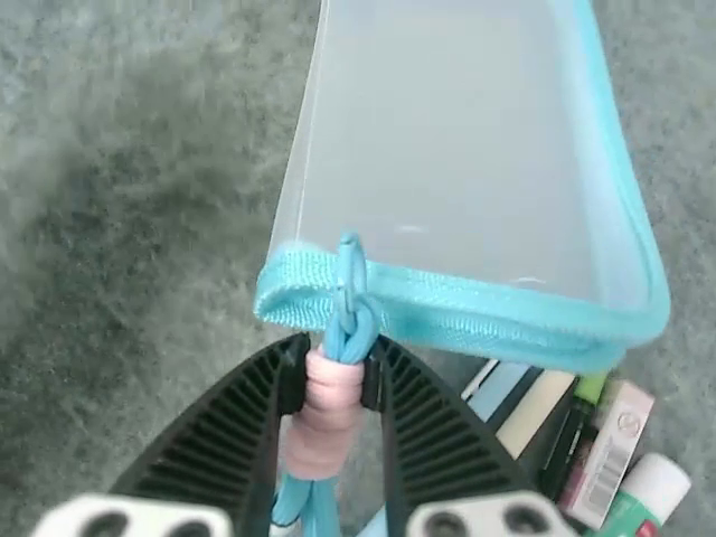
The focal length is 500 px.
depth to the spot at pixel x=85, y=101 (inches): 8.7
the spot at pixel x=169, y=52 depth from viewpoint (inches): 9.0
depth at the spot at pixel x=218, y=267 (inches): 8.4
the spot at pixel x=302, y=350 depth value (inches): 4.8
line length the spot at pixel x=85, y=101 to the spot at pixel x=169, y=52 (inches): 1.7
